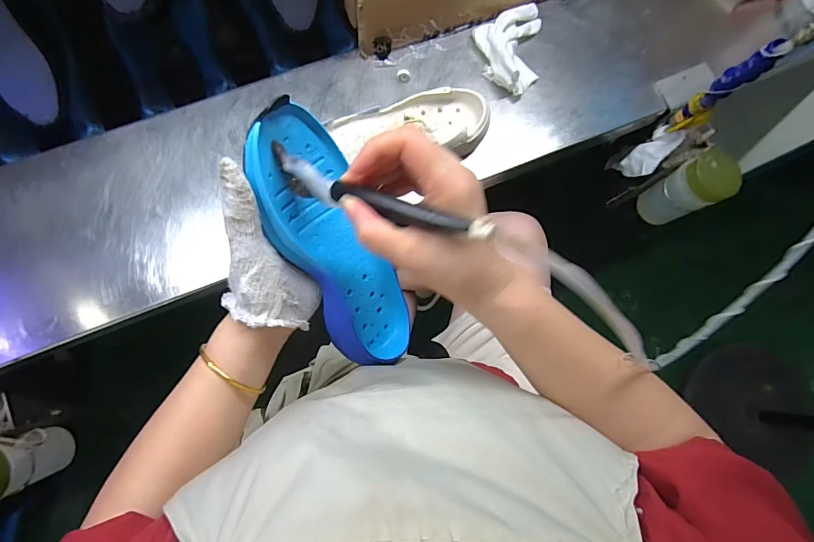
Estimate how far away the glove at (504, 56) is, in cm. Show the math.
Opposite edges: (515, 7), (515, 98)
Physical size ≈ 12.6 cm
Apparent size = 98 - 7 = 91 px
Focal length ≈ 420 px
Depth = focal length × physical size / apparent size = 420 × 12.6 / 91 = 58.2 cm
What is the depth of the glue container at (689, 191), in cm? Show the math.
Opposite edges: (642, 220), (736, 160)
Physical size ≈ 17.8 cm
Apparent size = √((736 - 642)² + (220 - 160)²) = 112 px
Depth = focal length × physical size / apparent size = 420 × 17.8 / 112 = 66.8 cm
